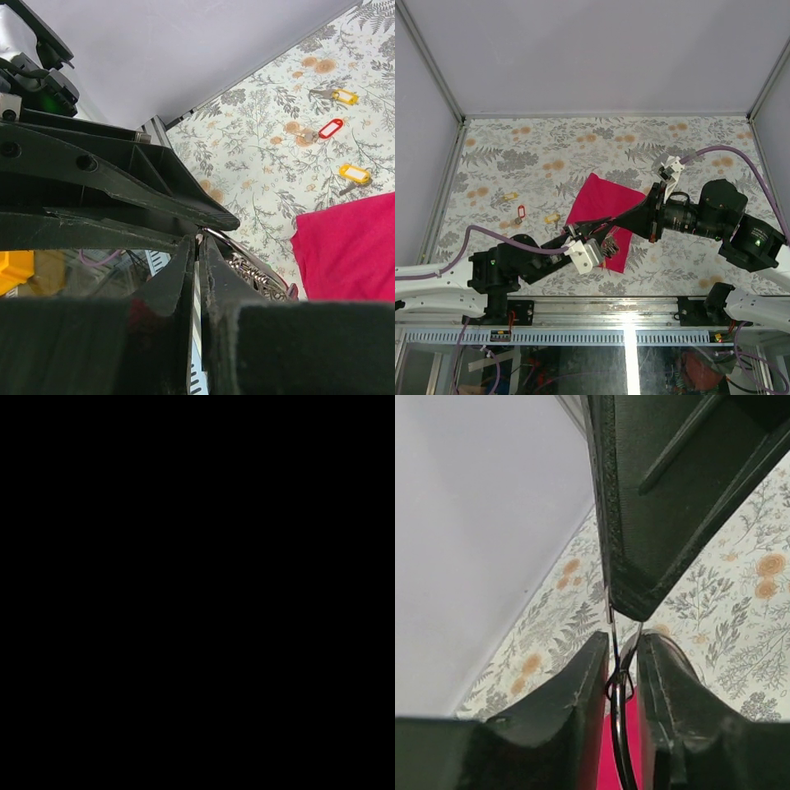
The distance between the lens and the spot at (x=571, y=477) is 95.4cm.
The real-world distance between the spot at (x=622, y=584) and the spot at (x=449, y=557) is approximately 71.7cm.
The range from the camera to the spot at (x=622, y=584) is 12.2cm.
